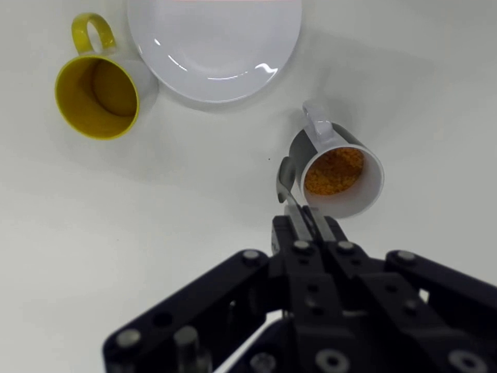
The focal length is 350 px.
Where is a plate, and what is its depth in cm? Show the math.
Location: (216, 44)
Edges: (139, 51), (292, 51)
Apparent size = 292 - 139 = 153 px
Real size ~ 17.3 cm
Depth = focal length * real size / apparent size = 350 * 17.3 / 153 = 39.6 cm
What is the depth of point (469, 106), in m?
0.44
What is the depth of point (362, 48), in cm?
41.4
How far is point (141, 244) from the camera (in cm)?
53.0
